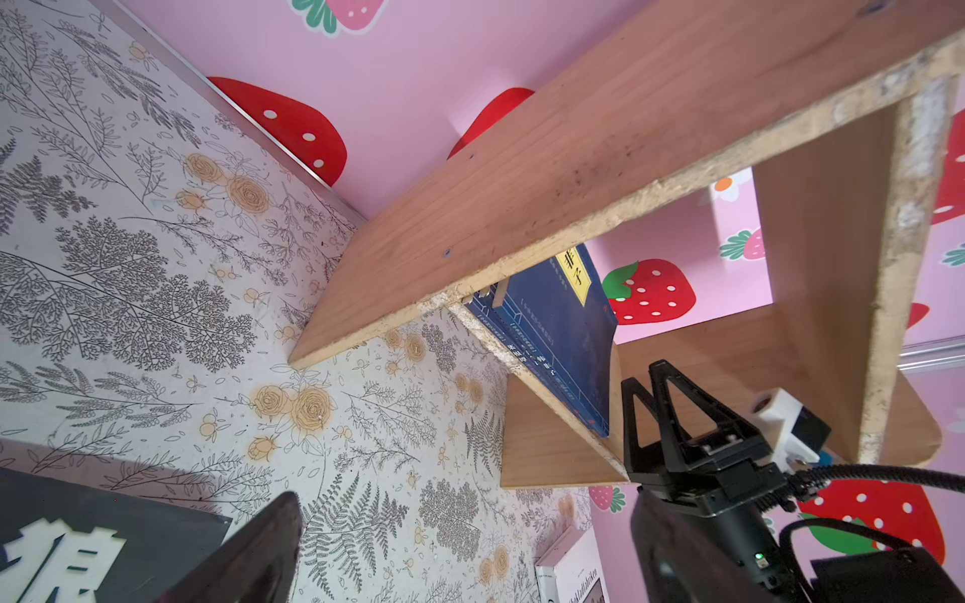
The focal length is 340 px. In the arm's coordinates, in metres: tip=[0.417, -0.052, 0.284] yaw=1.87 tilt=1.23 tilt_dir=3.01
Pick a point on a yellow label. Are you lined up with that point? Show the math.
Yellow label: pixel (571, 265)
Where the gripper would land if lowered vertically: (184, 533)
Gap right in the image ≈ 0.169 m
Gap up in the image ≈ 0.199 m
Image right, in the arm's axes = (cos(yaw), sin(yaw)) = (cos(1.87), sin(1.87)) = (-0.295, 0.956)
Image up, in the arm's axes = (-sin(yaw), cos(yaw)) = (-0.956, -0.295)
Move = gap right × image right + gap up × image up = 0.169 × (-0.295, 0.956) + 0.199 × (-0.956, -0.295) = (-0.240, 0.103) m
Goal = tip + move = (0.417, -0.052) + (-0.240, 0.103) = (0.177, 0.051) m
Length of the move = √((-0.240)² + 0.103²) = 0.261 m
Lined up (within 0.02 m)? 0.261 ≥ 0.02, so no
